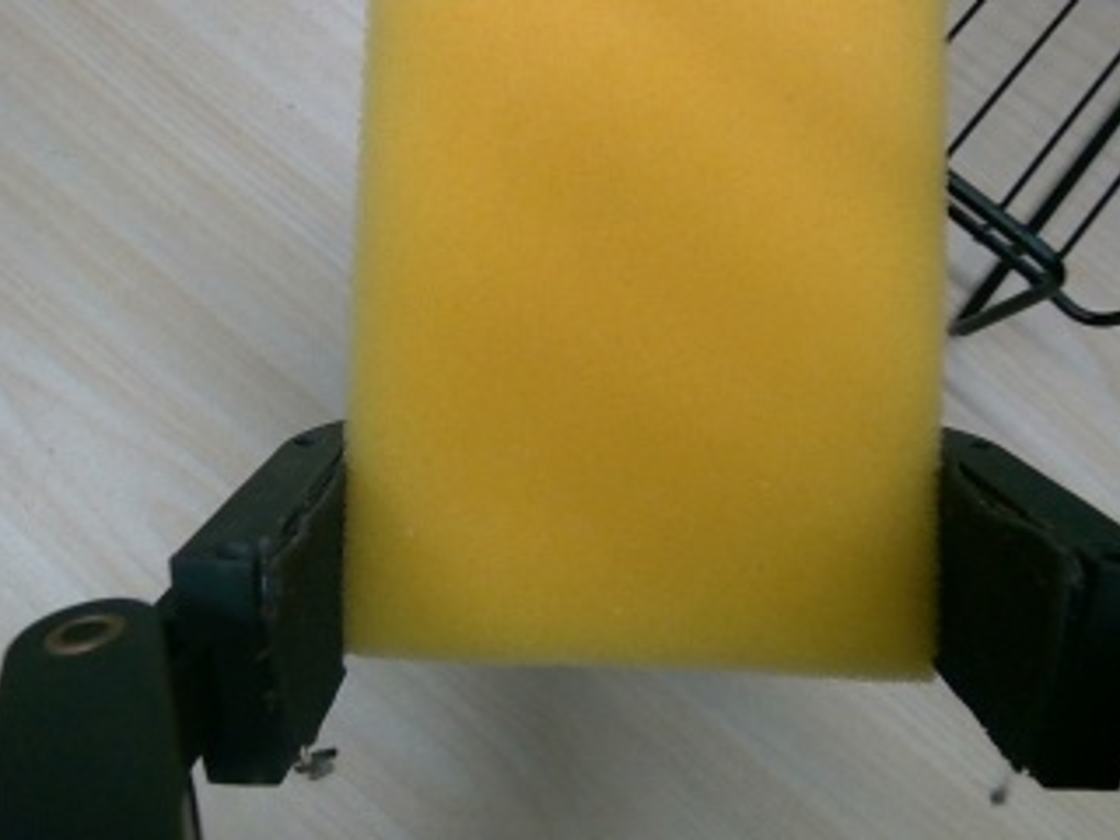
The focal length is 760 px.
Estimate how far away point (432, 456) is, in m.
0.083
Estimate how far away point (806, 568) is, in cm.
8.2
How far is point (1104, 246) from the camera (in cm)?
21.9
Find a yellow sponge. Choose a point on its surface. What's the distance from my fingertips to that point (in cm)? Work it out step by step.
Where the fingertips would meet: at (625, 463), depth ≈ 11.2 cm
Yellow sponge: at (642, 446), depth ≈ 8.2 cm
Forward = object depth - fingertip depth = 8.2 - 11.2 = -3.0 cm
Right of the fingertips ≈ -0.1 cm
Down from the fingertips ≈ -0.4 cm
Straight-line distance = √(forward² + right² + down²) = √((-3.0)² + (-0.1)² + (-0.4)²) = 3.0 cm
